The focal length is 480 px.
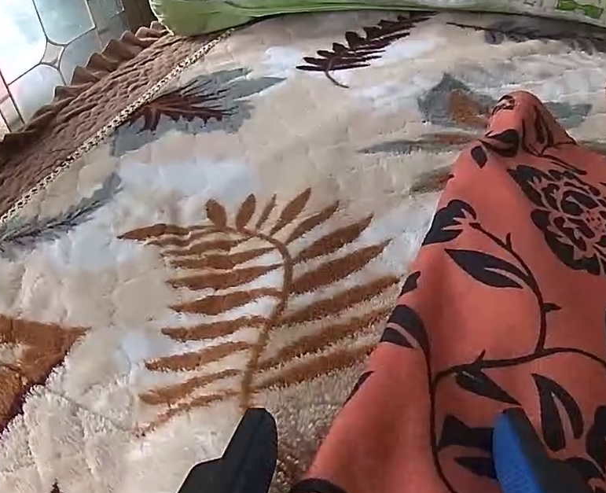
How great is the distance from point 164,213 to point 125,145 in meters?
0.113

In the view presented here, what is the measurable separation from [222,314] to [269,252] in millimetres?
39

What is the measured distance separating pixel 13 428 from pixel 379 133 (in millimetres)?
263

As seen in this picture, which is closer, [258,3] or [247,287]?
[247,287]

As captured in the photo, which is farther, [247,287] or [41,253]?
[41,253]

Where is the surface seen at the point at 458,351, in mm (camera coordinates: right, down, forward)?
(45, 30, 132)

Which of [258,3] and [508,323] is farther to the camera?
[258,3]

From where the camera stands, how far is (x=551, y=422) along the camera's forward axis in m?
0.117

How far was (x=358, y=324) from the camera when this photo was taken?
0.186 m

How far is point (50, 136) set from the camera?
40.4 cm

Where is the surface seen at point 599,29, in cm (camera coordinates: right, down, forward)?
(28.6, -23.1, 38.5)

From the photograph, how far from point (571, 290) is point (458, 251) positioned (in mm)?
43

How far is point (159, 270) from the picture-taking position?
23.8cm

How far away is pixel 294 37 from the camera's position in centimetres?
44.6

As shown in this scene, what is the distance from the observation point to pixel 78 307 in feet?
0.751

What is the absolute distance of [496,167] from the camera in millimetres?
195

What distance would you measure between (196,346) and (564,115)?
10.92 inches

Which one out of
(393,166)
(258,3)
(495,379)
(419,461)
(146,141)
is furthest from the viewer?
(258,3)

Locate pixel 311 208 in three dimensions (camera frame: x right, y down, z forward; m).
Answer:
(0.004, -0.019, 0.249)

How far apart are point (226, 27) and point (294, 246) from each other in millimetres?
365

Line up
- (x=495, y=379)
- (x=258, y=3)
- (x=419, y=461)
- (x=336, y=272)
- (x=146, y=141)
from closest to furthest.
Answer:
1. (x=419, y=461)
2. (x=495, y=379)
3. (x=336, y=272)
4. (x=146, y=141)
5. (x=258, y=3)

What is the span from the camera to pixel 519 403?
120 mm

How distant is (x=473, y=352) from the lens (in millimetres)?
131
